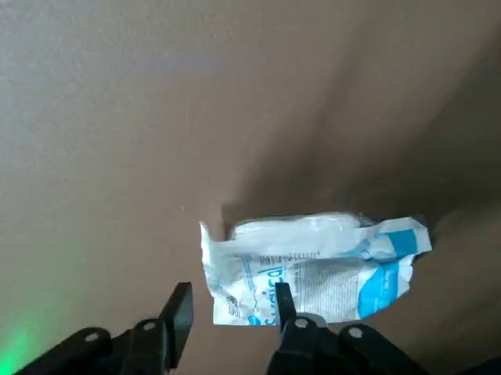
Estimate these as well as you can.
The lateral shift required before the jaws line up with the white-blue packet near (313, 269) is 0.041 metres right.
